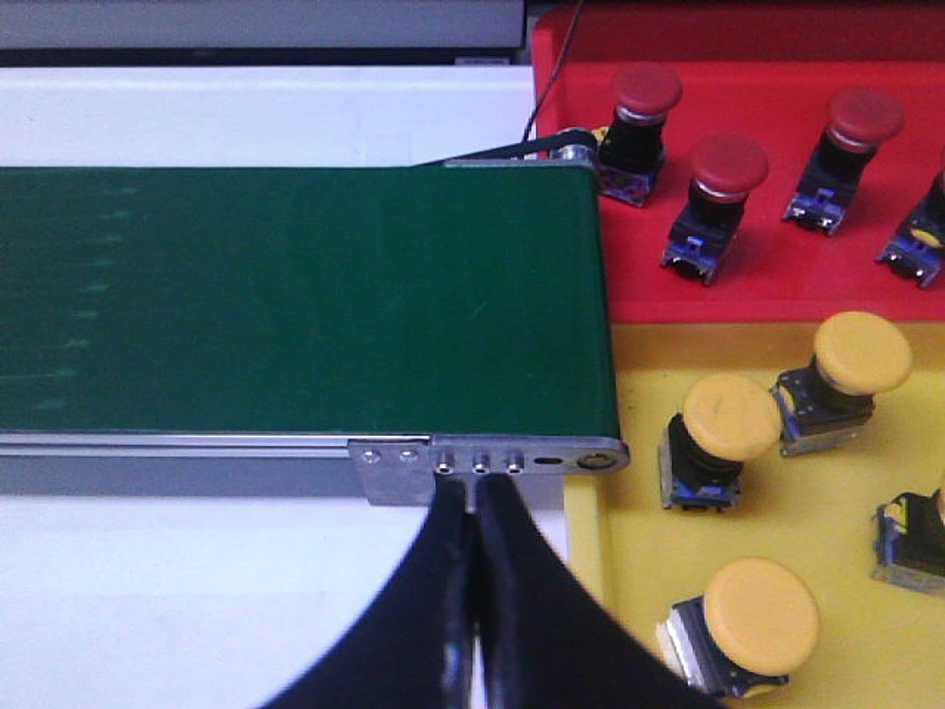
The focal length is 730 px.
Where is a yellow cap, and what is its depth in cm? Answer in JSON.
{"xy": [762, 619], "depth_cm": 24.5}
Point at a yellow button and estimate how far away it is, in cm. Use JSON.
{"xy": [864, 355], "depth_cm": 29.8}
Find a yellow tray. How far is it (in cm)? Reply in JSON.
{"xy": [644, 557], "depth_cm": 33.0}
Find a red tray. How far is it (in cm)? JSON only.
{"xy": [783, 272], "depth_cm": 41.2}
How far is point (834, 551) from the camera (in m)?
0.33
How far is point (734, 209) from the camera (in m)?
0.37
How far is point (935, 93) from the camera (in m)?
0.49
